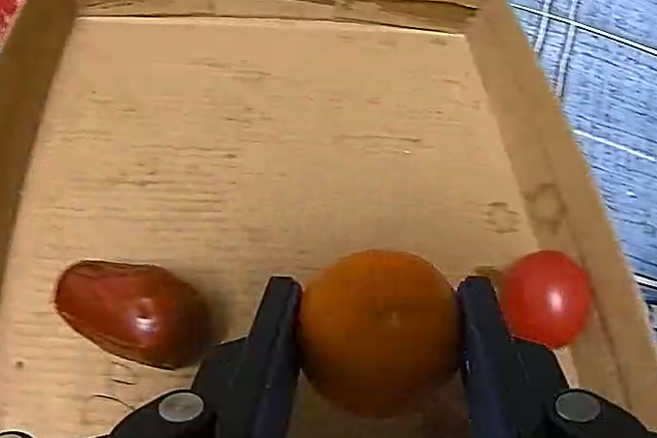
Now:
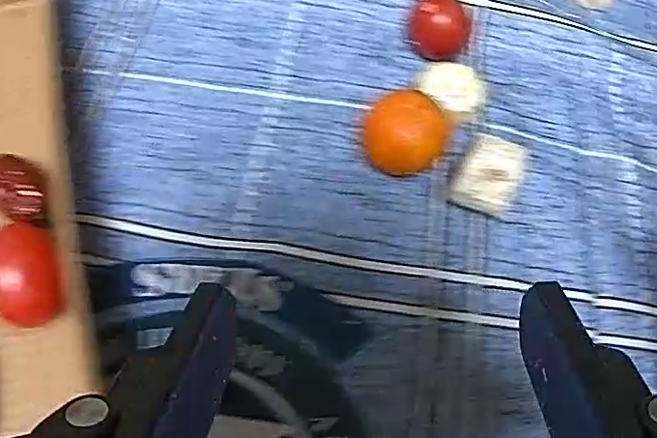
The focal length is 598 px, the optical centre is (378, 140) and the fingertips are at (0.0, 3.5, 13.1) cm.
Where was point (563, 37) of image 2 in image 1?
out of view
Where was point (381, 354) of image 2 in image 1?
out of view
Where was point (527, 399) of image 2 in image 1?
out of view
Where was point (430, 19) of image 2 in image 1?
out of view
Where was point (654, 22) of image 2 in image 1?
out of view
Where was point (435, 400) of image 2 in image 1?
out of view
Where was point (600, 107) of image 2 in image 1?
out of view
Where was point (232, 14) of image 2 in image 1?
[634, 91]
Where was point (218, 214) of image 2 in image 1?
out of view
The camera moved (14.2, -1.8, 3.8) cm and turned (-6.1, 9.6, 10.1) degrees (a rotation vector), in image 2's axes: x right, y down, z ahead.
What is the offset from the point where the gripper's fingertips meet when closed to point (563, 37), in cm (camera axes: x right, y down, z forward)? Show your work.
In image 1: out of view, so can't triangulate
Depth by eye ≈ 27.9 cm
Right of the camera ≈ 9.0 cm
Down from the camera ≈ -5.1 cm
Offset = (right, down, depth) − fingertips = (9.0, -5.1, 27.9) − (0.0, 3.5, 13.1) = (9.0, -8.6, 14.8) cm
Would closing now pinch that exact spot? no
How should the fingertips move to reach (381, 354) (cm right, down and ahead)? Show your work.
In image 1: out of view, so can't triangulate
Depth by eye ≈ 18.4 cm
Right of the camera ≈ 0.1 cm
Down from the camera ≈ 6.9 cm
Offset = (right, down, depth) − fingertips = (0.1, 6.9, 18.4) − (0.0, 3.5, 13.1) = (0.1, 3.4, 5.3) cm
Would closing now pinch that exact spot? no
